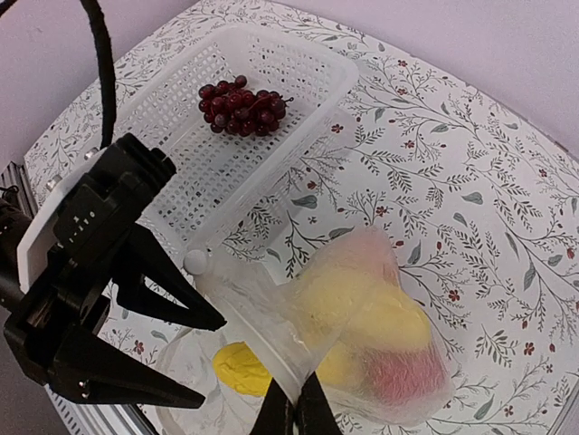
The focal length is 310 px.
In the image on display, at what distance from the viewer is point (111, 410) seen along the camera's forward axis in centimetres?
31.7

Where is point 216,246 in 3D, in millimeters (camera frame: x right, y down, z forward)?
(-95, 39, 386)

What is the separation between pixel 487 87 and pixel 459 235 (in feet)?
0.949

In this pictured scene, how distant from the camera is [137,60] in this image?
0.619m

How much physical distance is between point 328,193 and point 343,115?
13.4 cm

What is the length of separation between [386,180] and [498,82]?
0.930ft

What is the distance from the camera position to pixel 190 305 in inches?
7.13

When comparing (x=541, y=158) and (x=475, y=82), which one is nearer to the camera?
(x=541, y=158)

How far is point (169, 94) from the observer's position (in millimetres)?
423

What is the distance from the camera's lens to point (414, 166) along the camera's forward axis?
391mm

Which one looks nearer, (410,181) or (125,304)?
(125,304)

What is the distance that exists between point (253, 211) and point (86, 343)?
30.4 centimetres

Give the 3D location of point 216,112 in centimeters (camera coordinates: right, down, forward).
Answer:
(-10.6, -14.6, 41.5)

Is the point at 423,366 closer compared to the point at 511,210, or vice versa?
the point at 423,366

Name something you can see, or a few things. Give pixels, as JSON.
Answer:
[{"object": "bag", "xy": [246, 295]}]

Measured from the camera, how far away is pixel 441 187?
0.373m

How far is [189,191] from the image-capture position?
42.6cm

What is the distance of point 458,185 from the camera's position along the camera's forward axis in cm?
37.0
